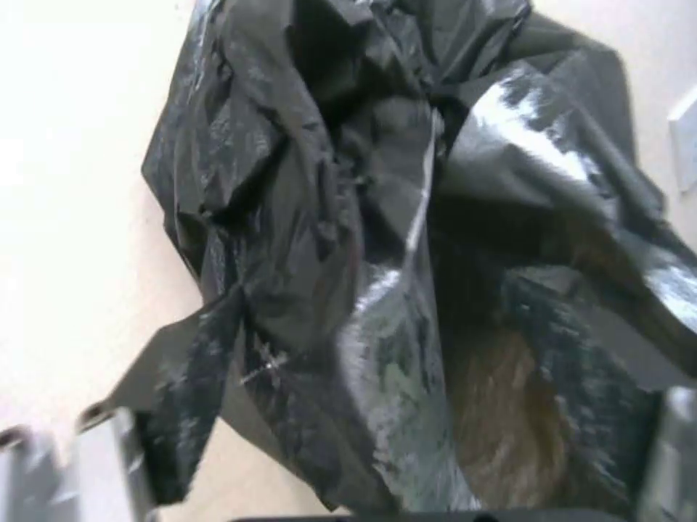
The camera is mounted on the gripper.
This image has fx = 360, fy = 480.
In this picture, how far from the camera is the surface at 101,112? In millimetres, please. approx. 234mm
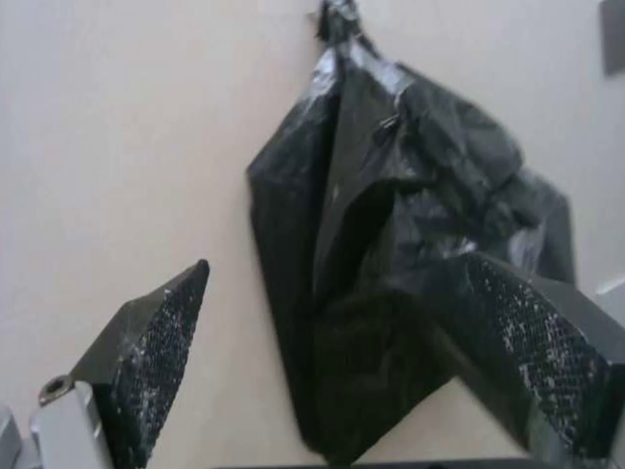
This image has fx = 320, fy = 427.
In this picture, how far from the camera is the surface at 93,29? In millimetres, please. approx. 275mm
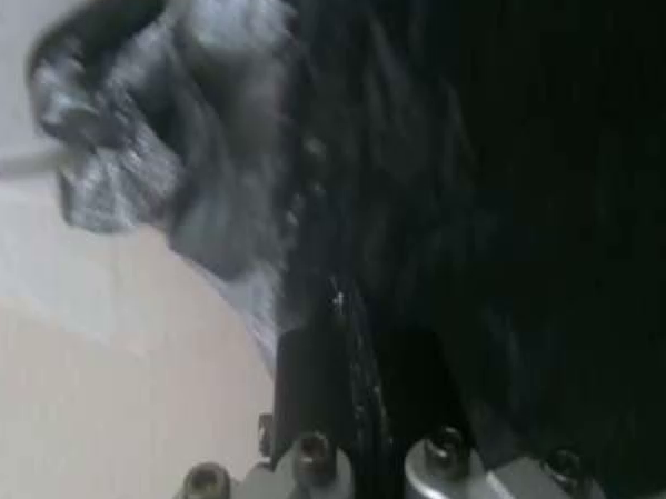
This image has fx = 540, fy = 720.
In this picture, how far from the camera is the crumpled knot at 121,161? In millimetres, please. approx. 146mm
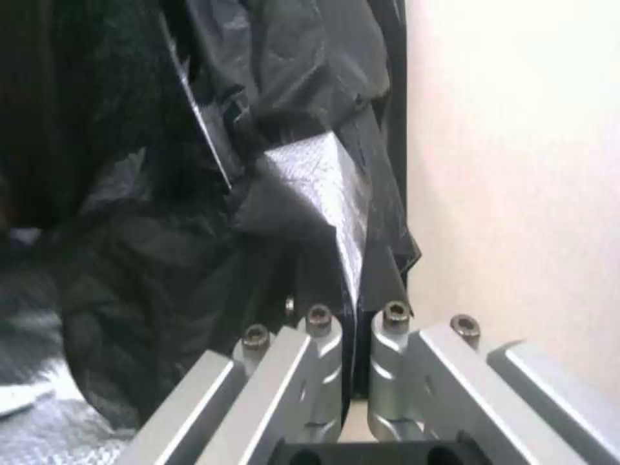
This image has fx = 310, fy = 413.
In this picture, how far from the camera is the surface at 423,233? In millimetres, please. approx. 282mm
